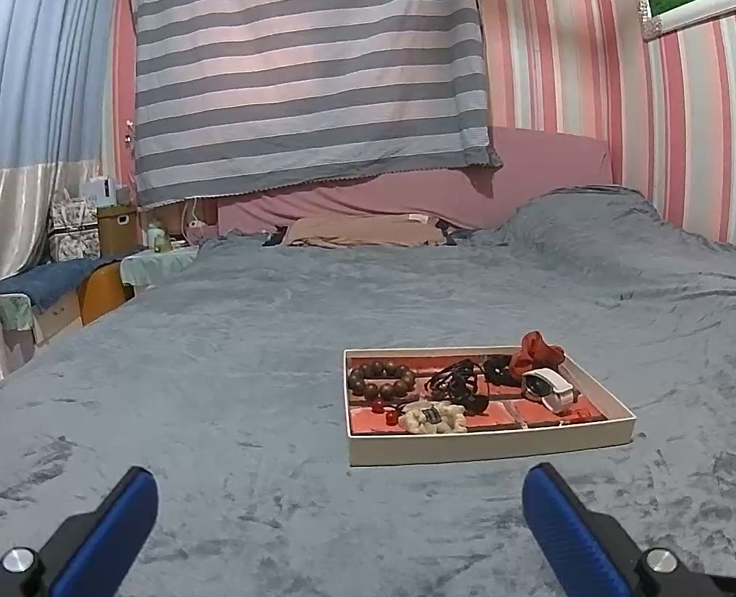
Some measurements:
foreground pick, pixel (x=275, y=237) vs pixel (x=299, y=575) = pixel (x=299, y=575)
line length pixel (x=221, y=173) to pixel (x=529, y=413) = 1.9 metres
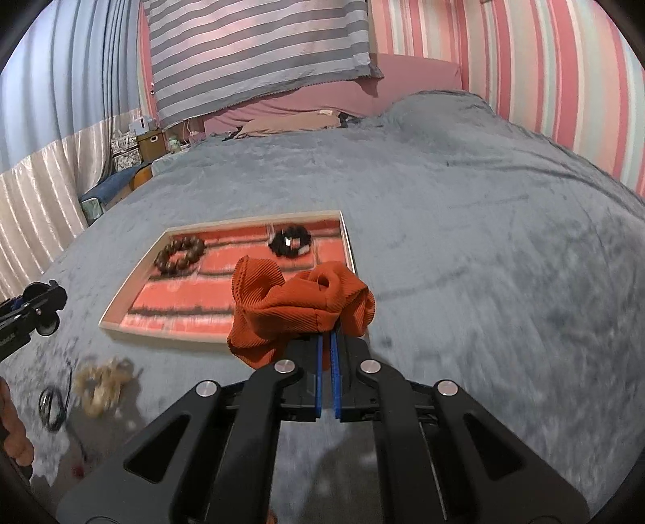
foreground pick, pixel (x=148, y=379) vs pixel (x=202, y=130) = pixel (x=148, y=379)
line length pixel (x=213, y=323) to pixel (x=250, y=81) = 1.8 metres
